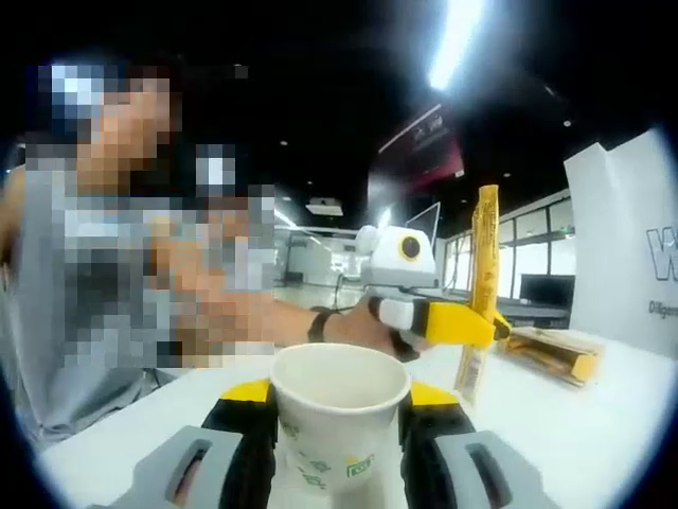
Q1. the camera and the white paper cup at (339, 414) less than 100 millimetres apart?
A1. Yes

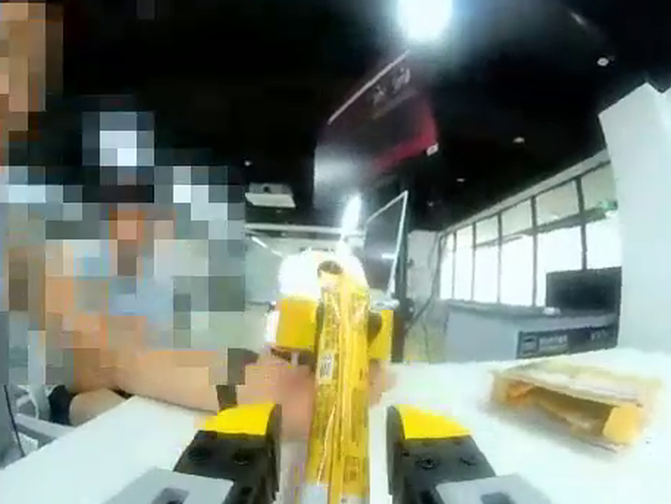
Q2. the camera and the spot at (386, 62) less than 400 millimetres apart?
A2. No

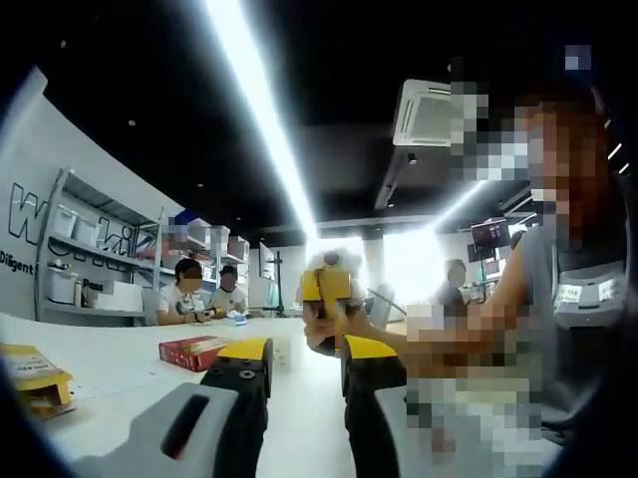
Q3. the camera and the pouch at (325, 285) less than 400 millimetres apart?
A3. Yes

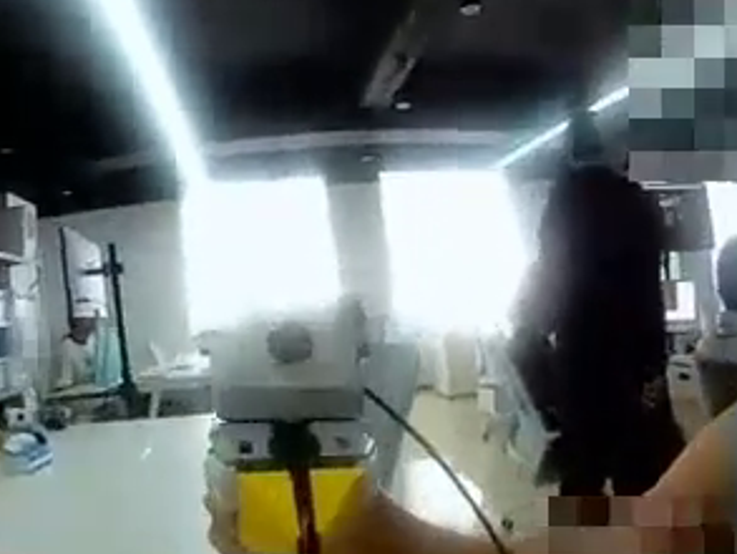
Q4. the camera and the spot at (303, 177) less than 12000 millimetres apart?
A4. Yes

